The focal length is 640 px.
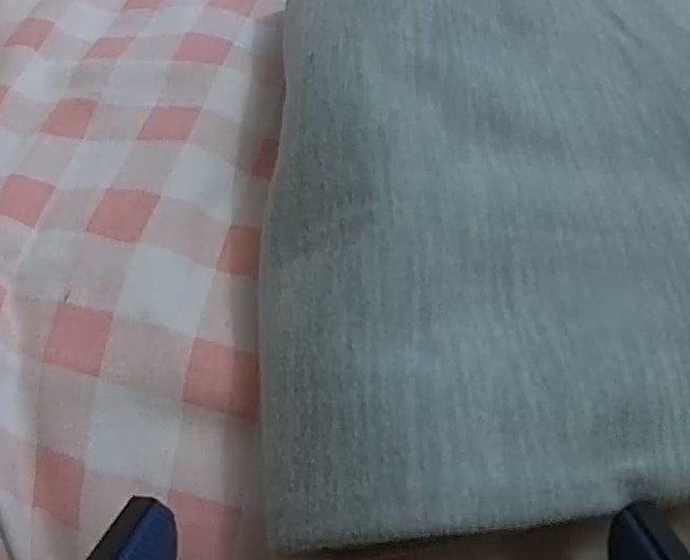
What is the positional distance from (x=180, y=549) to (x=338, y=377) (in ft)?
0.177

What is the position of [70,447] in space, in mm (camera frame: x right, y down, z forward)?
(-63, 36, 130)

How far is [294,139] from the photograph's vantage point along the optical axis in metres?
0.138

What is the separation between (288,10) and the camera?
0.167m

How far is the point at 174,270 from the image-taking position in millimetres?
151

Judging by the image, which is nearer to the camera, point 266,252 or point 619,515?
point 619,515

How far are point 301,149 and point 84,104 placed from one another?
0.307ft

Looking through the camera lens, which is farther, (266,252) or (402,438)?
(266,252)

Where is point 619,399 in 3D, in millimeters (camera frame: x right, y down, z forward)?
(52, 22, 109)

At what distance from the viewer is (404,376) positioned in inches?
4.21

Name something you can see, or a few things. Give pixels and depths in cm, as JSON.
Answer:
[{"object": "grey pants", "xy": [549, 241], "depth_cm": 12.8}, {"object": "pink checked bedspread", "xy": [24, 210], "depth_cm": 16.1}]

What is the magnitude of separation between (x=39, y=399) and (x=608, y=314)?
12.8cm

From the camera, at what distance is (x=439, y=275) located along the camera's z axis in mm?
119

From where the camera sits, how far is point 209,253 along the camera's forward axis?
15.4 centimetres

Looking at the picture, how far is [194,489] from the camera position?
12.6 centimetres

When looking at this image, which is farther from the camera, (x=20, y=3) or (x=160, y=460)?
(x=20, y=3)

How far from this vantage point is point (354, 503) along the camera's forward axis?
0.314 ft

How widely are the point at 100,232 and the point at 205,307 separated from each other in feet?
0.127
